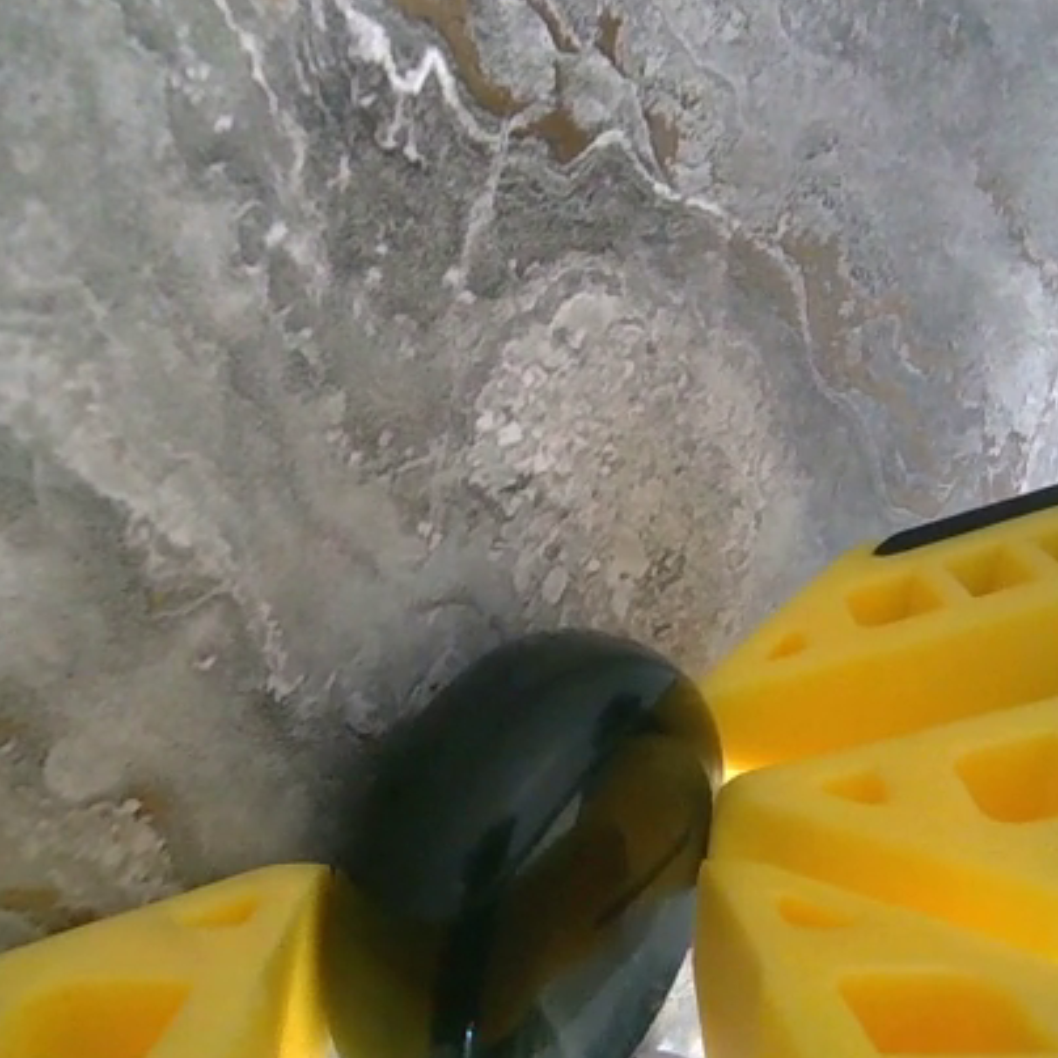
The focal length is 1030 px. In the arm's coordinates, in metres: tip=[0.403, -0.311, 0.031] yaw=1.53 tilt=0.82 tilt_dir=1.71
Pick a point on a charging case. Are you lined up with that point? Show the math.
Charging case: pixel (527, 883)
Going straight down, the gripper lands at: (514, 917)
Offset right in the image ≈ -0.004 m
Offset up in the image ≈ 0.009 m
Image right, in the arm's axes = (cos(yaw), sin(yaw)) = (cos(1.53), sin(1.53)) = (0.041, 0.999)
Image up, in the arm's axes = (-sin(yaw), cos(yaw)) = (-0.999, 0.041)
Move = offset right × image right + offset up × image up = -0.004 × (0.041, 0.999) + 0.009 × (-0.999, 0.041) = (-0.009, -0.004) m
Goal = tip + move = (0.403, -0.311) + (-0.009, -0.004) = (0.394, -0.315) m
Distance to move = √((-0.009)² + (-0.004)²) = 0.010 m
Lined up (within 0.02 m)? 0.010 < 0.02, so yes
